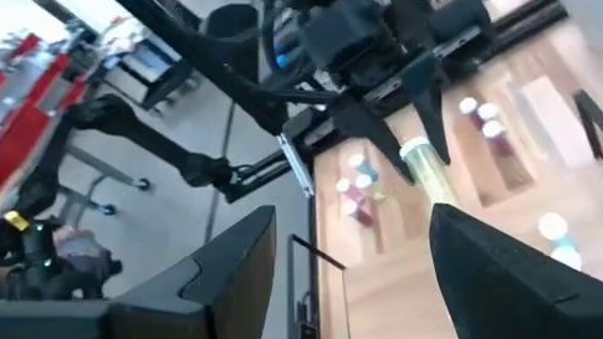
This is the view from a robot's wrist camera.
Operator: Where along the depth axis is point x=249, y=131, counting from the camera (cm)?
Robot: 290.2
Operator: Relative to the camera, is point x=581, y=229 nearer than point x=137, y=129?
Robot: yes
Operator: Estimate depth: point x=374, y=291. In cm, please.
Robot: 61.1
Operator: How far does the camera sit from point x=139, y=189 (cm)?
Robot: 359.4
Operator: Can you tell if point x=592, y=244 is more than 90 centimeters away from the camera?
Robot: no
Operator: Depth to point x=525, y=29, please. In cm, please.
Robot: 74.5
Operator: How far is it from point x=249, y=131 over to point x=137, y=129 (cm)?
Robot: 205.4
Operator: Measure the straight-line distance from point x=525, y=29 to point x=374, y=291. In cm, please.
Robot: 56.5
